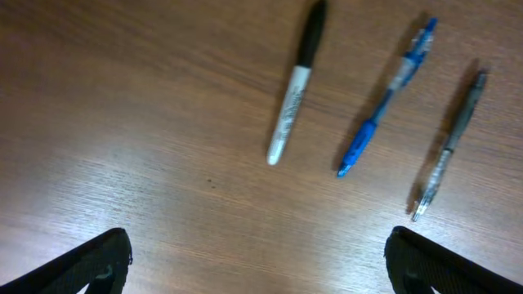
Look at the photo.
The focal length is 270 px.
(1) As the camera sees it, are both 'the gripper isn't left of the dark grey pen located at (463, 117)' and 'the dark grey pen located at (463, 117) isn't right of the gripper' true?
Solution: no
(2) To move the blue pen located at (414, 55) farther from the frame's centre, would a right or left pan of the camera help?
Solution: left
